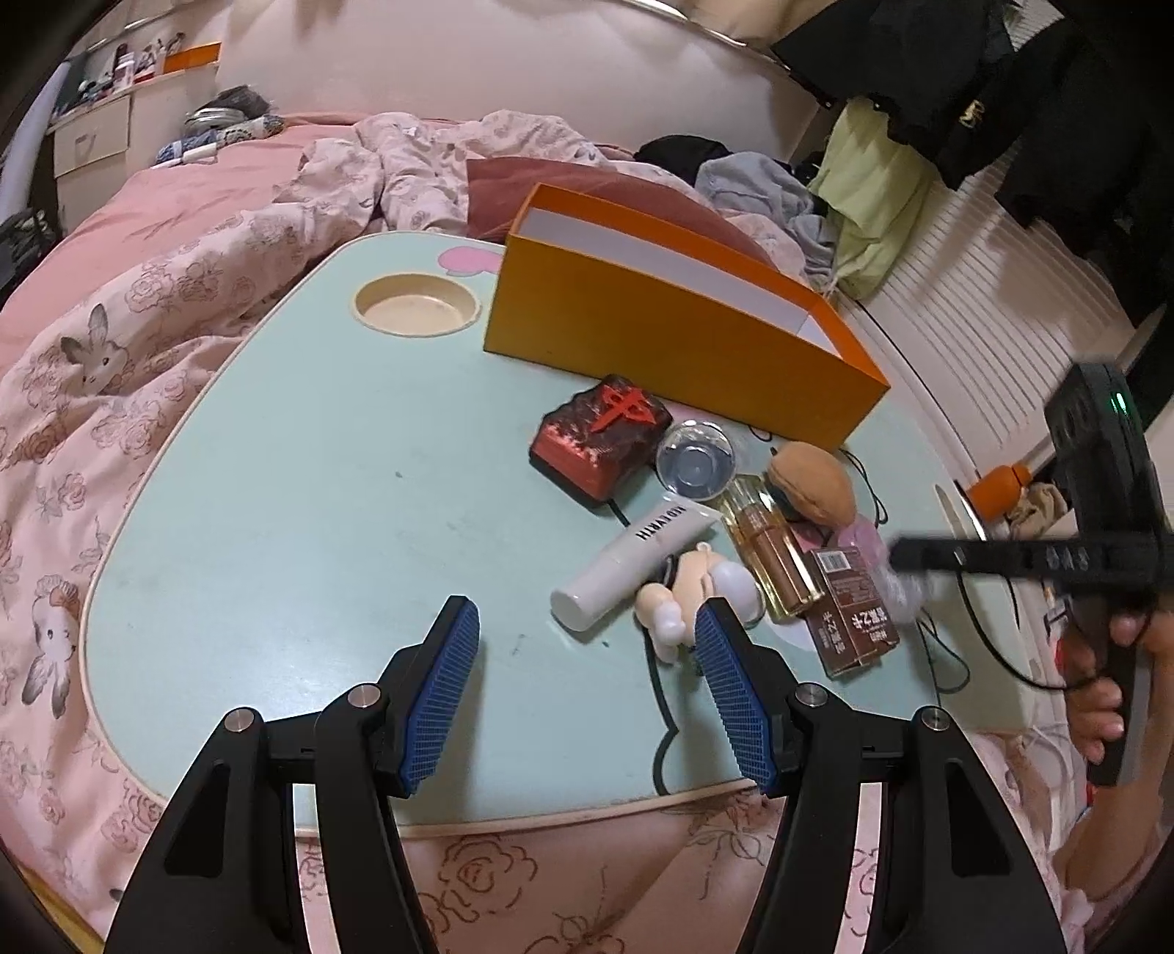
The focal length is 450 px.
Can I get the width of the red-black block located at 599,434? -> about 1.5 inches
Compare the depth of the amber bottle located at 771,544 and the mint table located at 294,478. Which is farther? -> the amber bottle
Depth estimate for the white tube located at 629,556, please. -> about 5.9 inches
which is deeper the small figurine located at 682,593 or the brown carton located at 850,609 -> the brown carton
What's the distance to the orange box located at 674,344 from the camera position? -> about 8.6 inches
